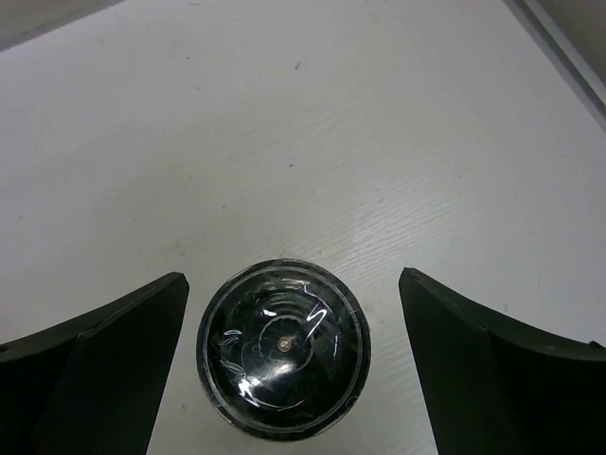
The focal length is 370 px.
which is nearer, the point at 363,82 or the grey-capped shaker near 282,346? grey-capped shaker near 282,346
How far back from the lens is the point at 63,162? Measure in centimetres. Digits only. 30.2
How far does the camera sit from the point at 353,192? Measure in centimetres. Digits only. 28.5
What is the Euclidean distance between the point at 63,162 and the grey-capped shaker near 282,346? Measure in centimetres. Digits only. 27.3
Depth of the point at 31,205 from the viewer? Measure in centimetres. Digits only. 29.4
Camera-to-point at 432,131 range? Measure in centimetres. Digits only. 29.5
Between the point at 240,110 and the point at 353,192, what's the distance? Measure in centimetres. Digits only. 11.7
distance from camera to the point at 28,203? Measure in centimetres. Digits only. 29.4
